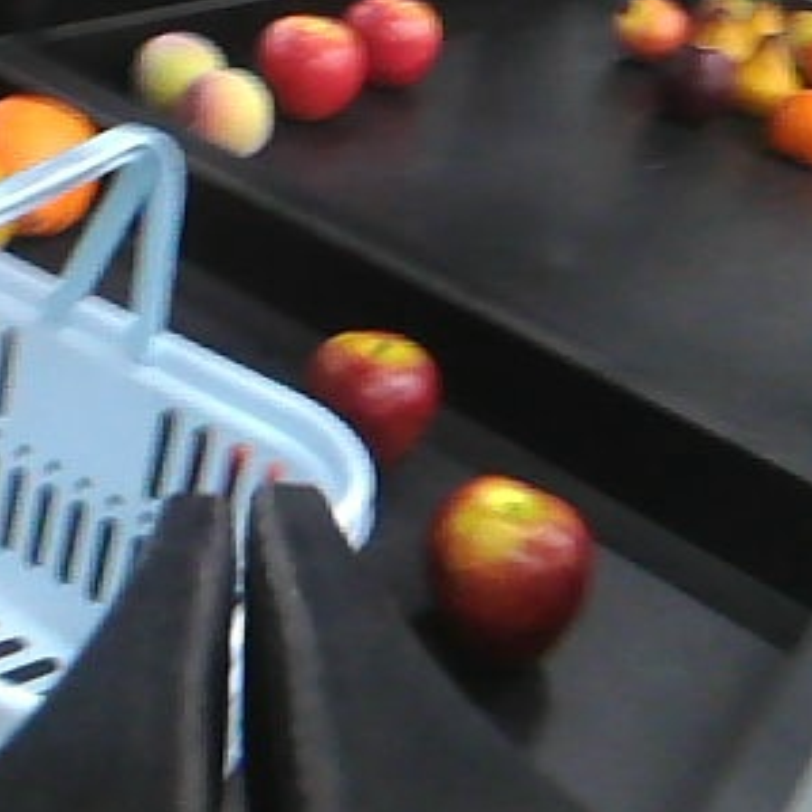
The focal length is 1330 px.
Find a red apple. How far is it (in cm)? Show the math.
Pixel: (511, 547)
Edges: (476, 654), (532, 487)
Span in pixels = √((532 − 476)² + (654 − 487)²) = 176 px
Real span ≈ 8.2 cm
Depth = focal length × real span / span in pixels = 1330 × 8.2 / 176 = 62.0 cm
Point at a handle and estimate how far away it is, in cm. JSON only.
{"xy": [145, 191], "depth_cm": 52.2}
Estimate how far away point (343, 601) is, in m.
0.093
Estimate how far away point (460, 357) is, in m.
0.822
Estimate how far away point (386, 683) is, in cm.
8.3
